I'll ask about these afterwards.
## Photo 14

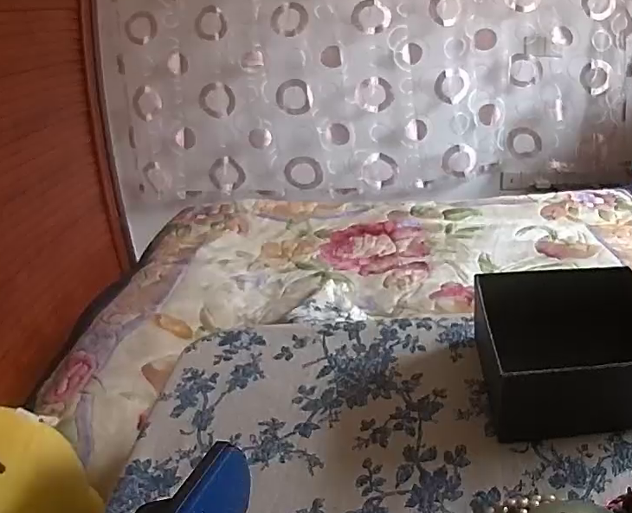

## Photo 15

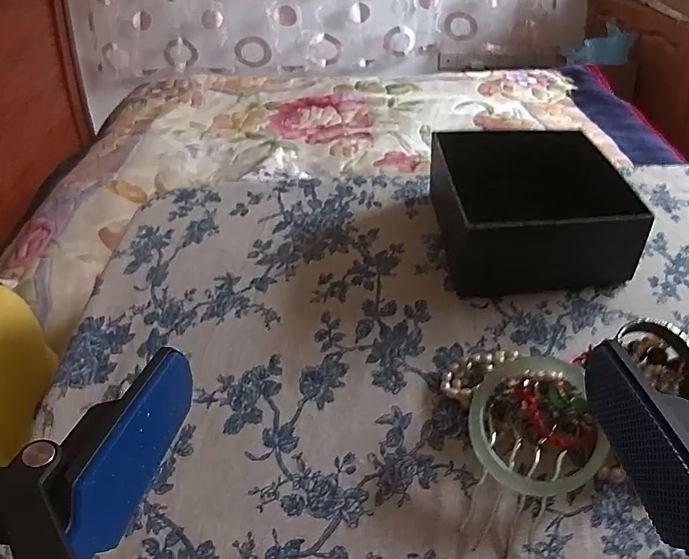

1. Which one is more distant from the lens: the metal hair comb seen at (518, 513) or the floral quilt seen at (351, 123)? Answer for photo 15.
The floral quilt
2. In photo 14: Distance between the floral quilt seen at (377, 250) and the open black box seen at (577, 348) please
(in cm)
~92 cm
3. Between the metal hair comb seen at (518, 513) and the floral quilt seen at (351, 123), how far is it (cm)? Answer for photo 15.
~110 cm
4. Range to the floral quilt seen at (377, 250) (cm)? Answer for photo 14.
~128 cm
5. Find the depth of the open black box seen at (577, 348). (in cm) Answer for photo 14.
~37 cm
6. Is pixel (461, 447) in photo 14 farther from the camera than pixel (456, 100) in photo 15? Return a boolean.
False
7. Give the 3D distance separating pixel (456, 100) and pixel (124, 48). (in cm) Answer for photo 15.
~156 cm
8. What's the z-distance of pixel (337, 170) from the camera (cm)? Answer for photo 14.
~222 cm
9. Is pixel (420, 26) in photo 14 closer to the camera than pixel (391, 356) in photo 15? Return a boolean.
False
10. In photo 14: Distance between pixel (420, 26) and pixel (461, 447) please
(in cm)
~197 cm
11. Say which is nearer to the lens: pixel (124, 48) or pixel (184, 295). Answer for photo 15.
Pixel (184, 295)
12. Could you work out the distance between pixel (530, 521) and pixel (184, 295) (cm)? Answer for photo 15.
~25 cm
